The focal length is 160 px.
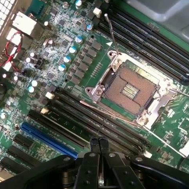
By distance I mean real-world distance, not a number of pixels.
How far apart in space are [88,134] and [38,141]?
2.93 inches

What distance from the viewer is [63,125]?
186 mm

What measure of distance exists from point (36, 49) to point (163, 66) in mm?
167

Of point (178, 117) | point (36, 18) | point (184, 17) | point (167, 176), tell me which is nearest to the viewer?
point (167, 176)

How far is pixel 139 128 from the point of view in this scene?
0.22 meters

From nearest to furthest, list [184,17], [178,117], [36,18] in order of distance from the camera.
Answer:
[184,17]
[36,18]
[178,117]

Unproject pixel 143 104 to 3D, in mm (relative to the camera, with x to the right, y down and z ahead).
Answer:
(65, 13, 211)

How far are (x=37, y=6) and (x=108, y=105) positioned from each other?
155 mm

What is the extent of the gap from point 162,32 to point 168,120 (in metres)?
0.12

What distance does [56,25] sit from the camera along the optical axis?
0.20 metres

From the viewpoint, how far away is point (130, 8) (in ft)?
0.65

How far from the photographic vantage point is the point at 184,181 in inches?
3.11

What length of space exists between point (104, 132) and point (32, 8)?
18.4 cm

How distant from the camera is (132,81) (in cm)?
20.8

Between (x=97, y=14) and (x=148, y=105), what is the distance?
5.18 inches

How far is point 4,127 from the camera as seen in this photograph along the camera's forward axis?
21.3 cm

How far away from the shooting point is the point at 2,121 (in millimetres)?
212

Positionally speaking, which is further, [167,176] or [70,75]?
[70,75]

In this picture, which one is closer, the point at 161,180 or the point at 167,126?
the point at 161,180

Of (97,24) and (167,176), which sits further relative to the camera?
(97,24)

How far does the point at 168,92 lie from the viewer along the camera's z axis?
200mm

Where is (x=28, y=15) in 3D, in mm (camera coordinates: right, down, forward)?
(-82, -97, 187)

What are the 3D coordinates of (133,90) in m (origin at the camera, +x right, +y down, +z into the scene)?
(0.052, -0.005, 0.210)
